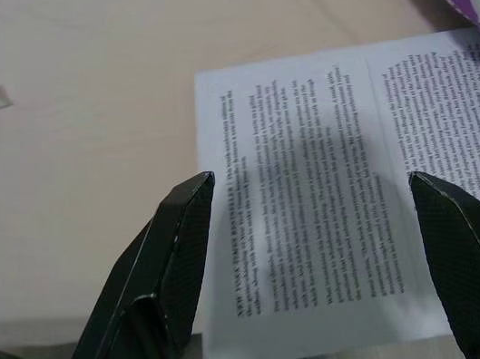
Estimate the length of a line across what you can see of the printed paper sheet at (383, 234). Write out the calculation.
True size ≈ 13.6 cm
Endpoints: (354, 47), (400, 341)
Size in the image = √((400 - 354)² + (341 - 47)²) = 298 px
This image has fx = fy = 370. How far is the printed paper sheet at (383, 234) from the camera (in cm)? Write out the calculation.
Distance from the camera = focal length · true size / size in the image = 370 · 13.6 / 298 = 16.9 cm
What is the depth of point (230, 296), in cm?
16.2
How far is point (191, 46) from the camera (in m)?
0.208
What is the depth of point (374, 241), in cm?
15.7
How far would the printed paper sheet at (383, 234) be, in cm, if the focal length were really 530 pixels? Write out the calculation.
Distance from the camera = focal length · true size / size in the image = 530 · 13.6 / 298 = 24.2 cm
